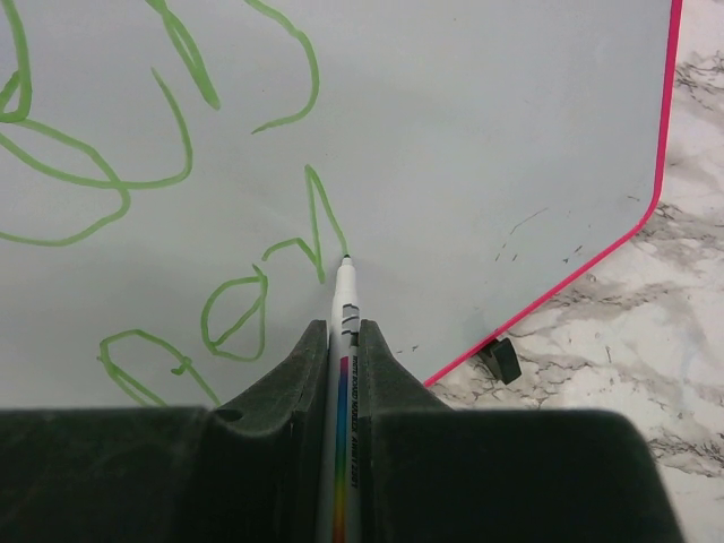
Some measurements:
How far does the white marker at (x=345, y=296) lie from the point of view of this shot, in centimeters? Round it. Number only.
16
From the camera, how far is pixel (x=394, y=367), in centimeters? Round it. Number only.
11
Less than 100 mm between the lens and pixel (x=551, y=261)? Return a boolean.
false
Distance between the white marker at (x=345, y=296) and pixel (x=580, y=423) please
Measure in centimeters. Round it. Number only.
13
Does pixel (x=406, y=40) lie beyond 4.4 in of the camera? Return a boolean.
true
